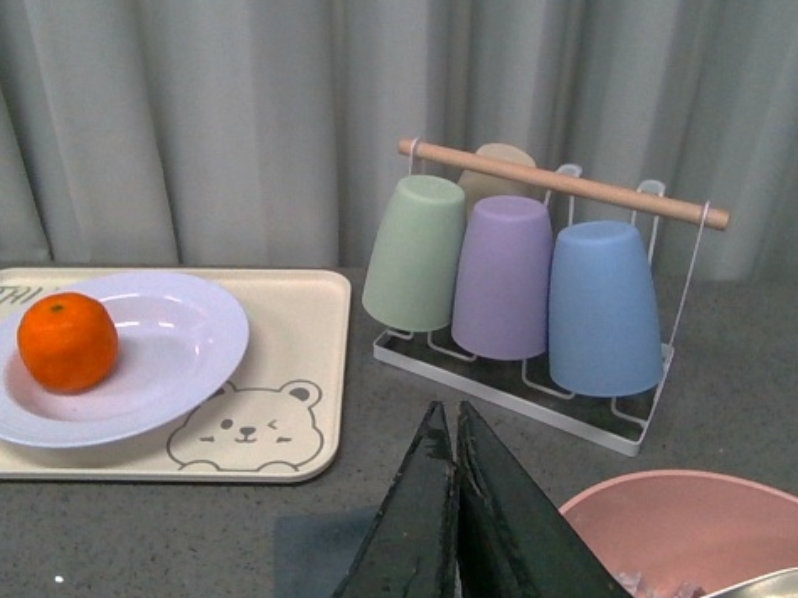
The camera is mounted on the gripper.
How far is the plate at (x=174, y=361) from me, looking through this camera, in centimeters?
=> about 58cm
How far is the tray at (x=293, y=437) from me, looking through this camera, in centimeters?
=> about 51cm
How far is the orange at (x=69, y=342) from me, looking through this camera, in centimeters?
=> about 51cm
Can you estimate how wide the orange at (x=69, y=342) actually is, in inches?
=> about 3in
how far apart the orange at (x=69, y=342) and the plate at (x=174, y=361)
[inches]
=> about 4in
